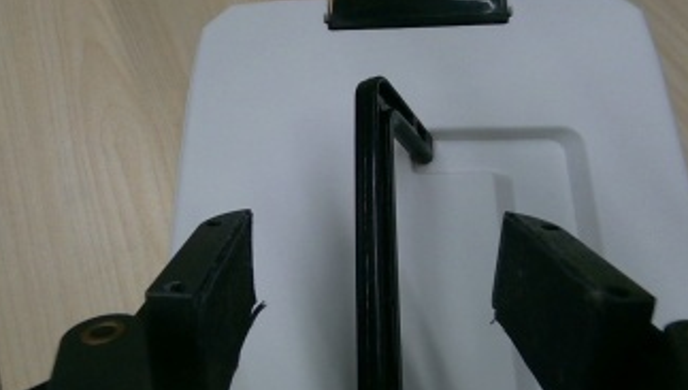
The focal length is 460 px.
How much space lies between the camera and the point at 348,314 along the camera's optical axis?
0.147 metres

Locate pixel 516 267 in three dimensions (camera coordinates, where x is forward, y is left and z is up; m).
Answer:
(0.093, -0.034, -0.015)

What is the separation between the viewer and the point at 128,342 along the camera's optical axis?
0.063 m

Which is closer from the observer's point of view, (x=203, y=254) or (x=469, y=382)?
(x=203, y=254)

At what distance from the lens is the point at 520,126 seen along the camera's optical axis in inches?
6.55

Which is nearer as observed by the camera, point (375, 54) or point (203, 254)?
point (203, 254)

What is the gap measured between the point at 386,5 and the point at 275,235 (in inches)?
3.91

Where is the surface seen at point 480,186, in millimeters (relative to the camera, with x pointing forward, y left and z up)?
(160, -46, 3)

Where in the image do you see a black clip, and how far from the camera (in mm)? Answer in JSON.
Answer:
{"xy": [416, 5], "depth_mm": 182}

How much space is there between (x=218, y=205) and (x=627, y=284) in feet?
0.410

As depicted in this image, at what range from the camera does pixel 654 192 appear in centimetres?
15.6

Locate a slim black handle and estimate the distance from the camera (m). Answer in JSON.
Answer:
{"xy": [373, 273], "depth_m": 0.107}

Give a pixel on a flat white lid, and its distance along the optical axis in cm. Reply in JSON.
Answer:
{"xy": [284, 111], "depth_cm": 17.1}

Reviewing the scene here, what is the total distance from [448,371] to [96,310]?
0.134 m

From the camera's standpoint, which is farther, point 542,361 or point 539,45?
point 539,45

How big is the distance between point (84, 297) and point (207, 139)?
81 millimetres

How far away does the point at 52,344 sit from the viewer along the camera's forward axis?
6.81 inches

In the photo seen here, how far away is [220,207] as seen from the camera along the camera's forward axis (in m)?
0.160

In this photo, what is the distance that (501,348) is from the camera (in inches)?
5.62

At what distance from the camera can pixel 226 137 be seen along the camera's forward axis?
0.169 meters
